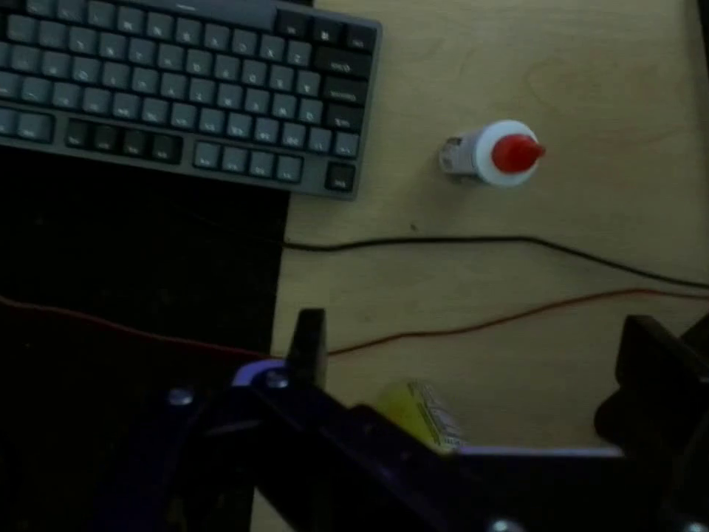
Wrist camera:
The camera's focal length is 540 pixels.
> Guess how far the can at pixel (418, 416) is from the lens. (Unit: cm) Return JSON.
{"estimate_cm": 39.4}
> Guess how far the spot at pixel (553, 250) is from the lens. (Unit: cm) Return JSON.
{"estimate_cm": 45.1}
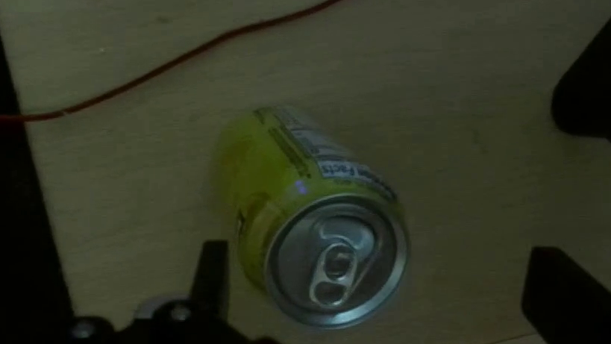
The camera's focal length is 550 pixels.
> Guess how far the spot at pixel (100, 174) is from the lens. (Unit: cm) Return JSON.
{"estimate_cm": 28.9}
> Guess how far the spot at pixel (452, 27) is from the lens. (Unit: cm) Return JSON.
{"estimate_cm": 30.3}
